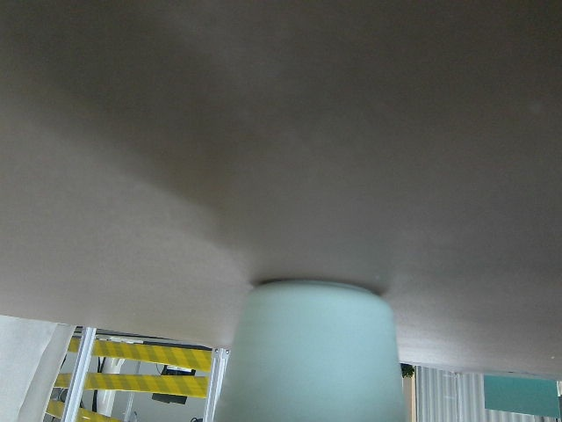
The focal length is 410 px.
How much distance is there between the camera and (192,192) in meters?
0.078

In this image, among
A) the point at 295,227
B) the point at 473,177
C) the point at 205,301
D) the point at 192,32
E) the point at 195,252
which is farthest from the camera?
the point at 205,301

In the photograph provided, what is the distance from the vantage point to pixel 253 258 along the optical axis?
0.125 metres

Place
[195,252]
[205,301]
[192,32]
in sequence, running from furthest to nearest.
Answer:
[205,301] > [195,252] > [192,32]

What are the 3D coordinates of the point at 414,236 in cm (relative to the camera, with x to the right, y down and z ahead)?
(2.9, 0.5, 8.9)

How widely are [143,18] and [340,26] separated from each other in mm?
18

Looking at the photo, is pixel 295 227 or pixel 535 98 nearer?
pixel 535 98

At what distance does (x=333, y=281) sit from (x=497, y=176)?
0.297 feet

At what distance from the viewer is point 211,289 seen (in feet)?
0.622

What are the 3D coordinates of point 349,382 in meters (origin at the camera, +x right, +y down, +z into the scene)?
(0.021, 0.052, 0.124)

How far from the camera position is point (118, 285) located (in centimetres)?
20.9

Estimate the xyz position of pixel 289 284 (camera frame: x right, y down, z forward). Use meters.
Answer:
(0.003, 0.025, 0.144)

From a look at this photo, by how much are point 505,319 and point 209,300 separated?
0.488ft

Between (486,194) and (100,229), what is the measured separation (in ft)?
0.303

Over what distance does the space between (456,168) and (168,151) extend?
43 millimetres

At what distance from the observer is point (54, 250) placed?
141 mm

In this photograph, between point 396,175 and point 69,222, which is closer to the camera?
point 396,175

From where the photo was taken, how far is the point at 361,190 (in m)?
0.070

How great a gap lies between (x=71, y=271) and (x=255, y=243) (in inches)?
4.49

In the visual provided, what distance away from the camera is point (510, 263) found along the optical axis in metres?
0.101

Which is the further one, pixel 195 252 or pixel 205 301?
pixel 205 301

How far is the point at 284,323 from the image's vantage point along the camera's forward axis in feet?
0.437

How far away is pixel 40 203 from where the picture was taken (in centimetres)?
9.4
